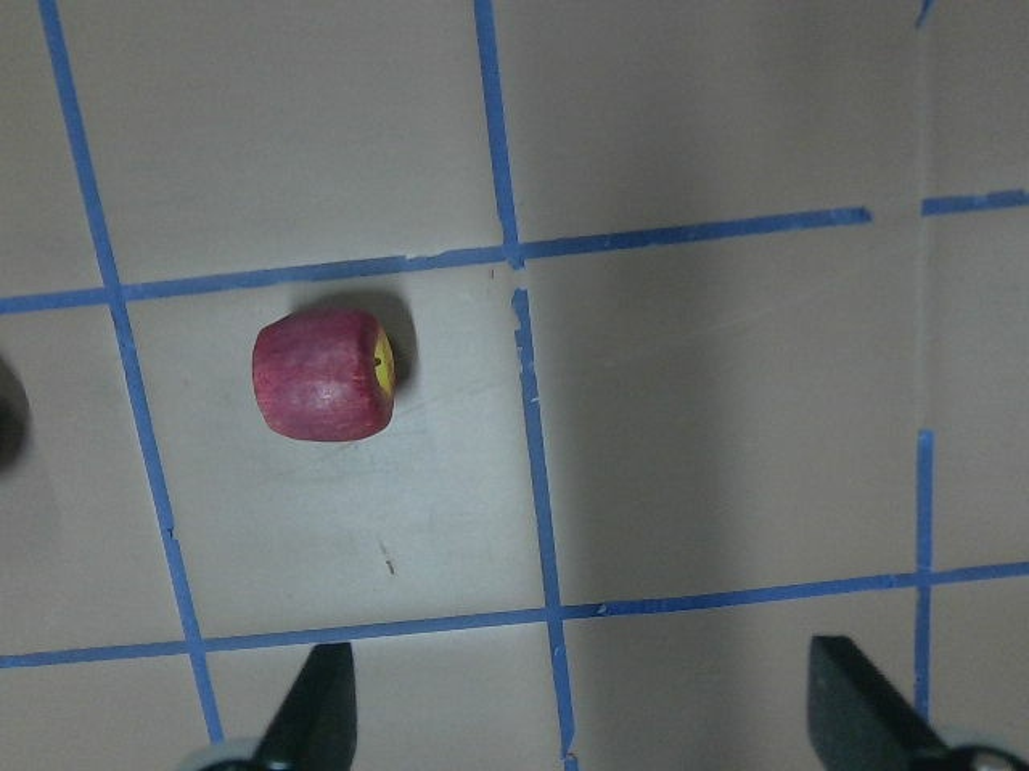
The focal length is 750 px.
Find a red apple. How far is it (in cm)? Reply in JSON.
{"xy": [323, 360], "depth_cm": 38.5}
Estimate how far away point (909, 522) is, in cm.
47.2
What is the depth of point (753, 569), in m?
0.481
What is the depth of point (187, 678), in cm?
50.3
